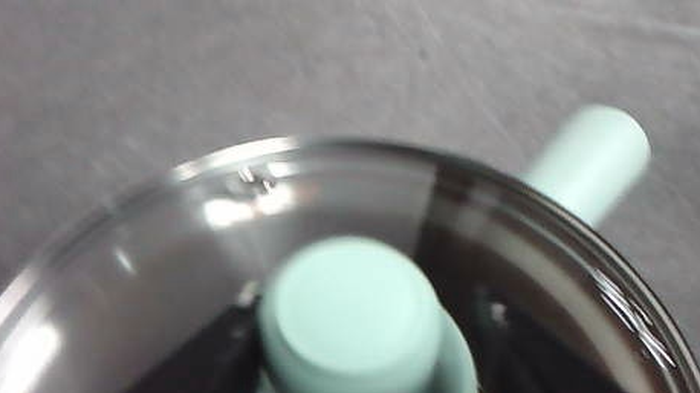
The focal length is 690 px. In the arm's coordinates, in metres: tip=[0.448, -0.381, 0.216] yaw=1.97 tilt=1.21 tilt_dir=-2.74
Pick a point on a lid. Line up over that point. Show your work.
Lid: at (124, 286)
Spot straight below the gripper: (377, 312)
Error right in the picture ≈ -0.064 m
Error up in the picture ≈ 0.037 m
Picture right, in the arm's axes = (cos(yaw), sin(yaw)) = (cos(1.97), sin(1.97)) = (-0.389, 0.921)
Picture up, in the arm's axes = (-sin(yaw), cos(yaw)) = (-0.921, -0.389)
Move = error right × picture right + error up × picture up = -0.064 × (-0.389, 0.921) + 0.037 × (-0.921, -0.389) = (-0.009, -0.073) m
Goal = tip + move = (0.448, -0.381) + (-0.009, -0.073) = (0.439, -0.454) m
Distance to move = √((-0.009)² + (-0.073)²) = 0.074 m
Lined up before the move (within 0.02 m)? 0.074 ≥ 0.02, so no
